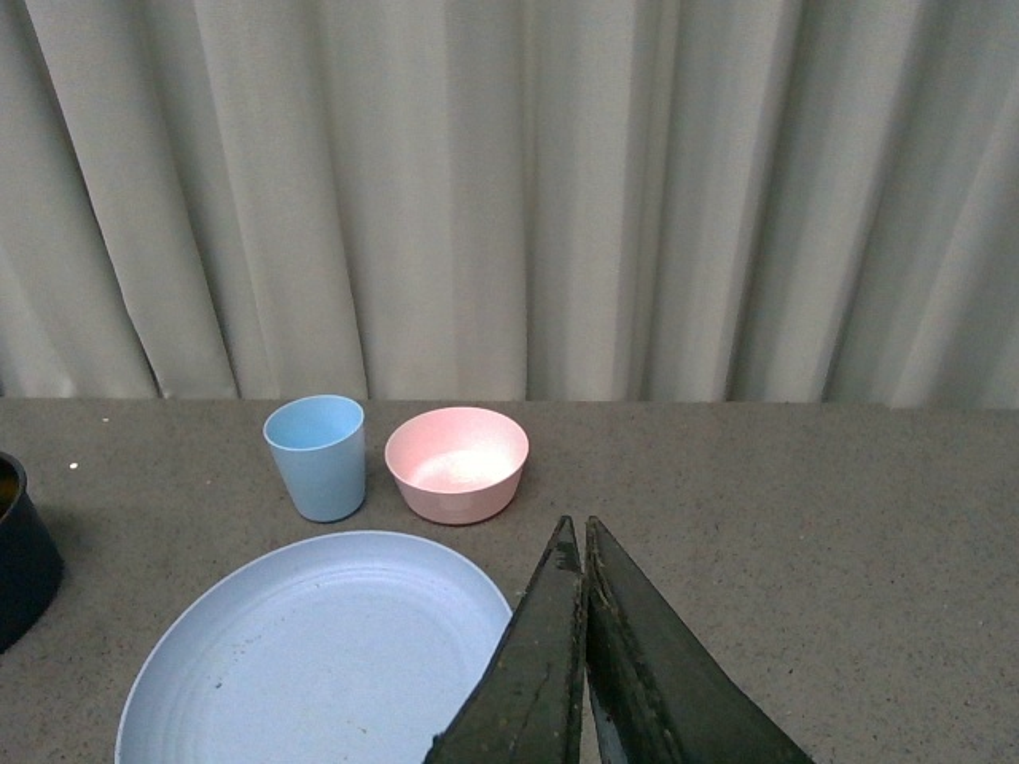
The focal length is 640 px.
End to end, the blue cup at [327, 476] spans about 10 cm.
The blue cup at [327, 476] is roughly 7 cm across.
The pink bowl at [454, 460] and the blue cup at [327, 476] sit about 13 cm from each other.
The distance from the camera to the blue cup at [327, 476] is 49 cm.
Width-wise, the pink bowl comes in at 11 cm.
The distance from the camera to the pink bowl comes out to 58 cm.
